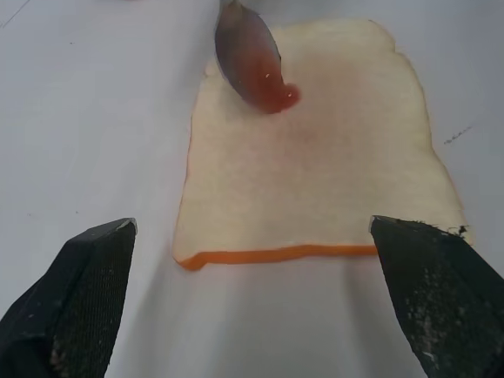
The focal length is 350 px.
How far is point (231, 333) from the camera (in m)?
0.128
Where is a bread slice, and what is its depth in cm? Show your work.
Location: (288, 185)
Edges: (188, 151), (429, 130)
Apparent size = sqrt((429 - 188)^2 + (151 - 130)^2) = 242 px
True size ≈ 10.5 cm
Depth = focal length * true size / apparent size = 350 * 10.5 / 242 = 15.2 cm
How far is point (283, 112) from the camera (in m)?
0.161
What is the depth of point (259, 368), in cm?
12.0
